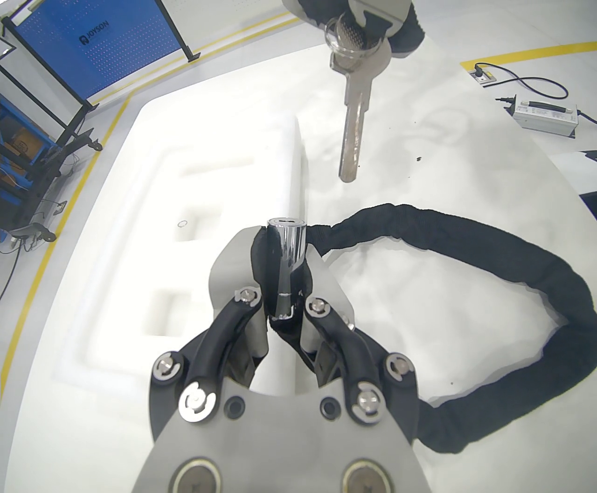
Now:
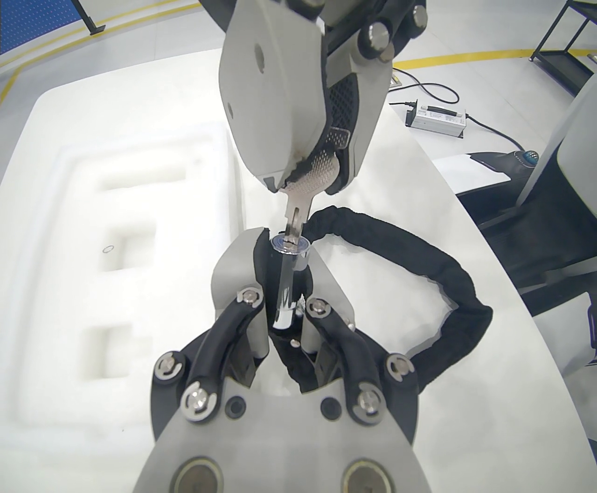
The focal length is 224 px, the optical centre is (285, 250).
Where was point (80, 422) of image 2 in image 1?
[134, 373]
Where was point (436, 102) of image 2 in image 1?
[539, 97]
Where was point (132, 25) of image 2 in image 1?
[222, 50]
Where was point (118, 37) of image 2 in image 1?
[210, 62]
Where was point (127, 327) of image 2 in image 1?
[188, 295]
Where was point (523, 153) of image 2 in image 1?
out of view
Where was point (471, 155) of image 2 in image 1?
[586, 153]
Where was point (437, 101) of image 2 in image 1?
[540, 96]
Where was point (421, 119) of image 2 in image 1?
[521, 116]
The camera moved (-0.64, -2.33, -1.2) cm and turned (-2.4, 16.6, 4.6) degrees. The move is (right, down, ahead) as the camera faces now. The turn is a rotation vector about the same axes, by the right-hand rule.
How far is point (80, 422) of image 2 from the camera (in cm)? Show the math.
In image 1: (134, 373)
Lens distortion: too large to triangulate
Depth: about 14.6 cm
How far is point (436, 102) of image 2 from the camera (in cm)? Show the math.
In image 1: (539, 97)
Lens distortion: too large to triangulate
Depth: about 118.4 cm
